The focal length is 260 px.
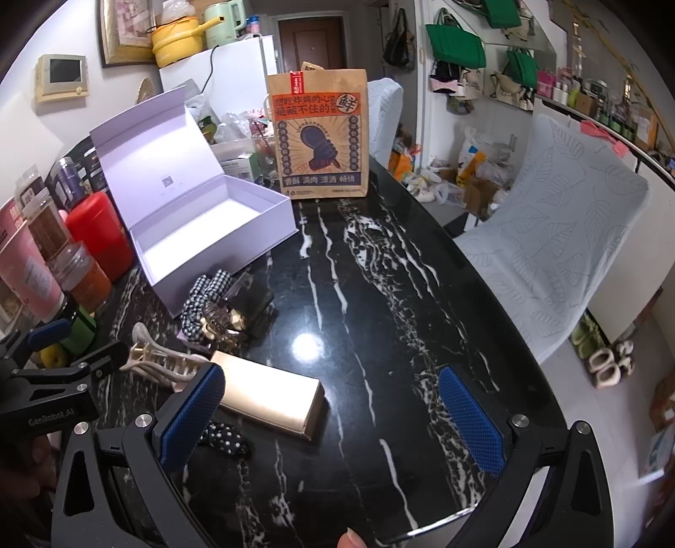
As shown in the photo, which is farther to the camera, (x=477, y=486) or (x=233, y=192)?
(x=233, y=192)

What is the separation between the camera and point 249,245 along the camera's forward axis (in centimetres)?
33.3

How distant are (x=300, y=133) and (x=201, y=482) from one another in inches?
18.64

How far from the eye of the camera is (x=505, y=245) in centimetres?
67.0

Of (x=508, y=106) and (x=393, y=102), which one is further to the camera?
(x=508, y=106)

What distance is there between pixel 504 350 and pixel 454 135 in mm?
2188

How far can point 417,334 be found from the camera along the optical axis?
252 millimetres

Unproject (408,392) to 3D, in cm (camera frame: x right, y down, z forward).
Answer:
(6.7, 9.4, 21.2)

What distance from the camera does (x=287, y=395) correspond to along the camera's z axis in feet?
0.59

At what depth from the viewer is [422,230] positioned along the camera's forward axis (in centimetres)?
36.8

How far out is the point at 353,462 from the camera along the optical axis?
0.17m

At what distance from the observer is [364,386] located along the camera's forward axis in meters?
0.22

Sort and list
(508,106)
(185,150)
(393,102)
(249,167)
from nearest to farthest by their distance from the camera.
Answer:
(185,150), (249,167), (393,102), (508,106)

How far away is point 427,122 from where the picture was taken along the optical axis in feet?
5.29

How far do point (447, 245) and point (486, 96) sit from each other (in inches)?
87.94

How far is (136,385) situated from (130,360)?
0.07 m

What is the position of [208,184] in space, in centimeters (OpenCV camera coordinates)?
(-24.4, -20.4, 43.9)
